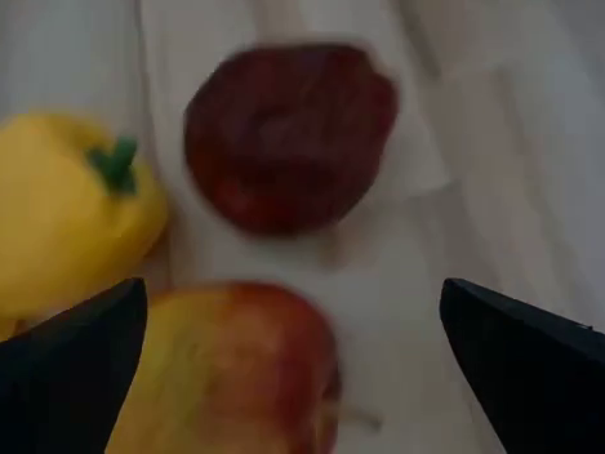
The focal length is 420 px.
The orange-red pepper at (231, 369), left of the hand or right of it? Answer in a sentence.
Relative to the end effector, the orange-red pepper at (231, 369) falls on the left.
